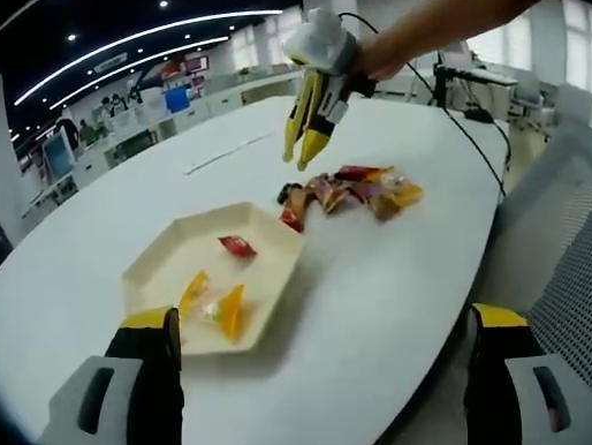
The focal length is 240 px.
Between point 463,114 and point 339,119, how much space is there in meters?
0.604

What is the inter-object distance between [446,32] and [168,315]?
1.312ft

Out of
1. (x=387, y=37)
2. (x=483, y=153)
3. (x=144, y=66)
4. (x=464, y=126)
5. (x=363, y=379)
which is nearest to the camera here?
(x=363, y=379)

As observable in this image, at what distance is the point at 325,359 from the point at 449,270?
0.147 m

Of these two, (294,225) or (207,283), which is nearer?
(207,283)

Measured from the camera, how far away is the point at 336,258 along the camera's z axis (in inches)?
9.89

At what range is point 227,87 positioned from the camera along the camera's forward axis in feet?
11.629

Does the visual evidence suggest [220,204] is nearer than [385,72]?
No

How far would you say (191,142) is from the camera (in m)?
0.783

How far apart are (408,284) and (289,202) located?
18.5cm

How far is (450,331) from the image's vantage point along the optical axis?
0.515 feet

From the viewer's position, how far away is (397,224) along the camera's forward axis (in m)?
0.272

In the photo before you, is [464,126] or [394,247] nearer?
[394,247]

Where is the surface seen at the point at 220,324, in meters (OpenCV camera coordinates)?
(-0.067, 0.089, 0.192)

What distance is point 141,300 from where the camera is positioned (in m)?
0.226

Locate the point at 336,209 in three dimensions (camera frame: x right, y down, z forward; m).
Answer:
(0.054, -0.017, 0.318)

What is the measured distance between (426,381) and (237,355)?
0.500 feet

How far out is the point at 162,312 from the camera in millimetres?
92

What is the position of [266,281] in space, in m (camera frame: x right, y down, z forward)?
(-0.030, 0.059, 0.238)

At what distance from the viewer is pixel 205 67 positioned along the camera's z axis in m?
4.233

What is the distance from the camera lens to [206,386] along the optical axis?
0.159 m

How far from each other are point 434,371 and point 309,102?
1.157 ft

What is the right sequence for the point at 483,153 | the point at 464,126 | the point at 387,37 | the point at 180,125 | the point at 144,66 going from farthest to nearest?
the point at 144,66 → the point at 180,125 → the point at 464,126 → the point at 483,153 → the point at 387,37
